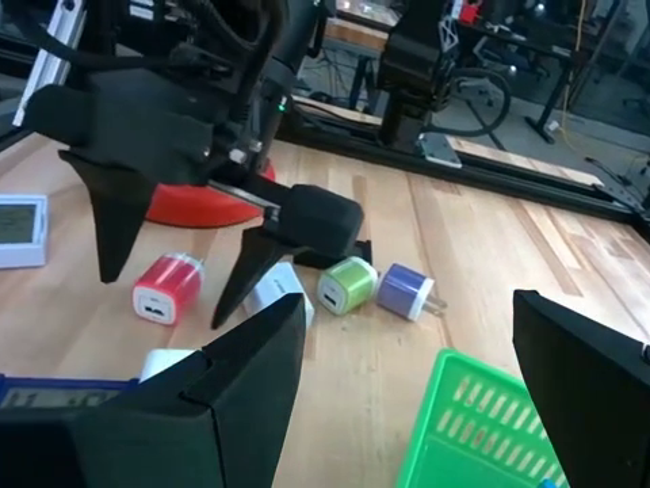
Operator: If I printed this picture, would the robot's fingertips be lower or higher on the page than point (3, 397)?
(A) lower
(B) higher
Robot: B
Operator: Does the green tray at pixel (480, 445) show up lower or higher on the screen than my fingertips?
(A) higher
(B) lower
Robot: B
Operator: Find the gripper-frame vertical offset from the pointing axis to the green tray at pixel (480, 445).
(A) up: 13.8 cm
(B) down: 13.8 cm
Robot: B
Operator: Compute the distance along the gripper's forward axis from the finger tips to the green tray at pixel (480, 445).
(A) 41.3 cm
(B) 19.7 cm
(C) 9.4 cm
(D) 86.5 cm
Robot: C
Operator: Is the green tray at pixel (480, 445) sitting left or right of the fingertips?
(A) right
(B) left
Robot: A
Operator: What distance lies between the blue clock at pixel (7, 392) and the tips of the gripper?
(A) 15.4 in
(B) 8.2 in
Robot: B
